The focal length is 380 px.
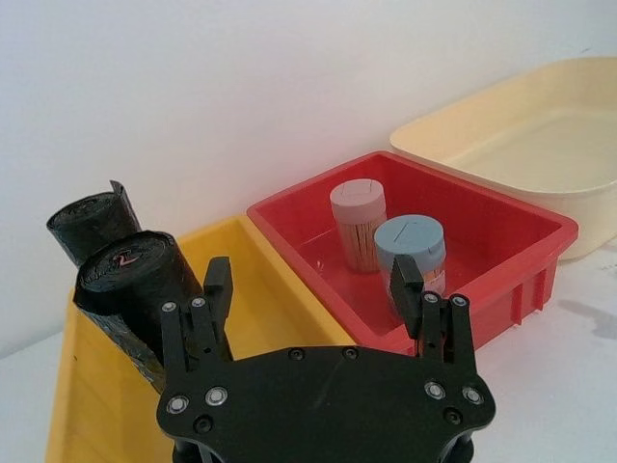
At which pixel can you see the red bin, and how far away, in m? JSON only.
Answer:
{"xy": [482, 189], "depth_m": 0.345}

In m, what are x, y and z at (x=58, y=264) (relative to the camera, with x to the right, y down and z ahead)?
(-0.269, 0.034, 0.406)

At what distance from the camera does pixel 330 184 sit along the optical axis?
0.459 m

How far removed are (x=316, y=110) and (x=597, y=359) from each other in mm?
376

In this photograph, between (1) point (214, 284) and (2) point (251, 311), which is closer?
(1) point (214, 284)

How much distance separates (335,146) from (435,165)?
0.497ft

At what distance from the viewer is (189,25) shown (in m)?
0.376

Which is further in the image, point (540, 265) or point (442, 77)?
point (442, 77)

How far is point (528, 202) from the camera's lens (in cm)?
31.6

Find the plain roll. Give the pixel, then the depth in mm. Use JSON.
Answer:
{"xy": [90, 220], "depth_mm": 238}

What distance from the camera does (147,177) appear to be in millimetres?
412

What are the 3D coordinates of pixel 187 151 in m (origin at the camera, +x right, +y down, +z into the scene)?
(-0.133, -0.090, 0.422)

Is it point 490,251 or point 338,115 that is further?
point 338,115

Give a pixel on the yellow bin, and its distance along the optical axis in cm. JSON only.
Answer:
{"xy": [207, 232], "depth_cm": 40.5}

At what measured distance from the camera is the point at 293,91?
45.2 centimetres

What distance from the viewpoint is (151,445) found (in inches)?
11.34

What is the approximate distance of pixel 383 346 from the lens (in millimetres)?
226

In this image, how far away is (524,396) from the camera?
25.5 centimetres

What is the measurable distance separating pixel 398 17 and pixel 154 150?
1.135 ft

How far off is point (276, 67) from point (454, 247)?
280 millimetres
